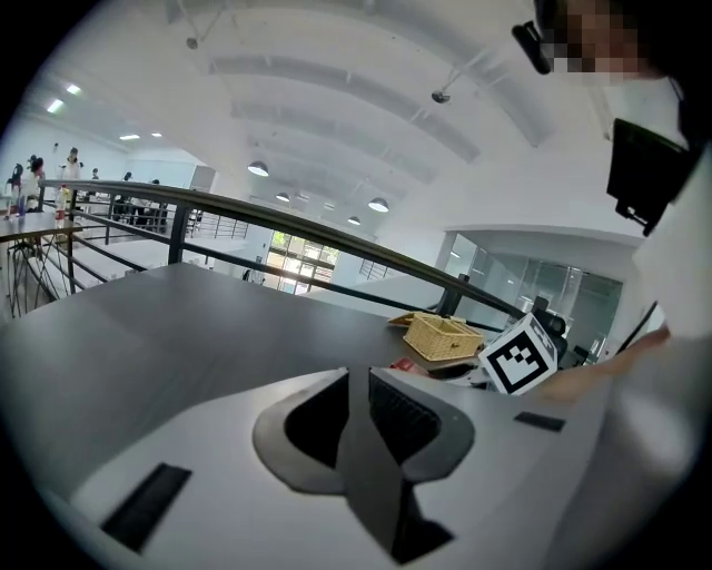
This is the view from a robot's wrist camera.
Give a pixel on the basket, and its distance along the optical axis in metres.
Answer:
[443, 333], 0.41 meters
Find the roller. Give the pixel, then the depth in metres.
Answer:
This photo doesn't show any roller.
